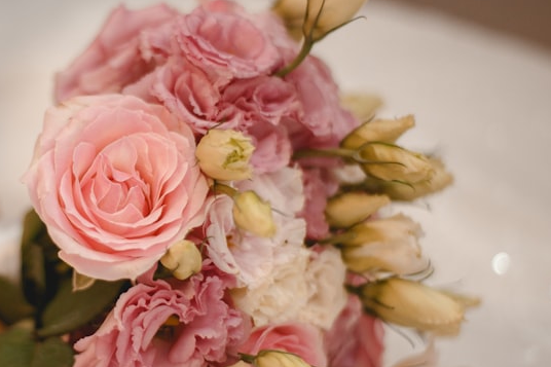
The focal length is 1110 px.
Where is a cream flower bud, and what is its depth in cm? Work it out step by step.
Position in the image: (414, 305)
Endpoints: (360, 291), (463, 319)
Size in pixels = √((463 − 360)² + (319 − 291)²) = 107 px
True size ≈ 4.7 cm
Depth = focal length × true size / size in pixels = 1110 × 4.7 / 107 = 48.8 cm
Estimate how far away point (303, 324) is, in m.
0.481
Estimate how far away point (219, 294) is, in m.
0.468
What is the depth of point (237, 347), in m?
0.477
